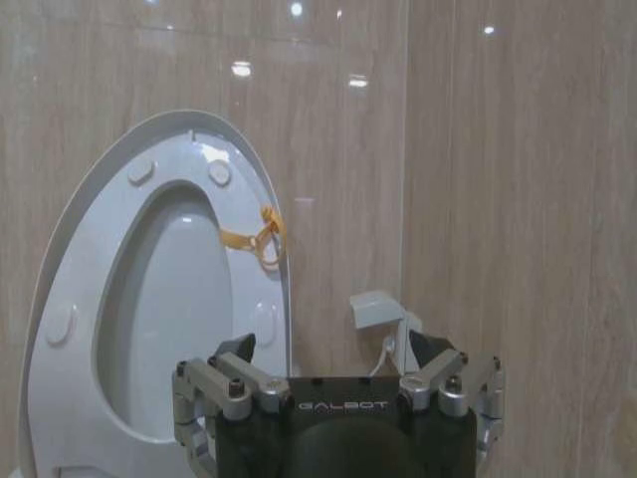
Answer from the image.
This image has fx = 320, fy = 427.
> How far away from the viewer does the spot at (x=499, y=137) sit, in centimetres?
45.0 cm
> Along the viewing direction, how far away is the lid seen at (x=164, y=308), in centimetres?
54.5 cm
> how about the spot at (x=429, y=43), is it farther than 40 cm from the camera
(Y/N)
Y
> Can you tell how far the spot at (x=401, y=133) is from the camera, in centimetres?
86.2 cm
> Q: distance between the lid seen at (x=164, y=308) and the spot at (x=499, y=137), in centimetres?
56.3 cm
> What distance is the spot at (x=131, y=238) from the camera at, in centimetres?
52.7 cm
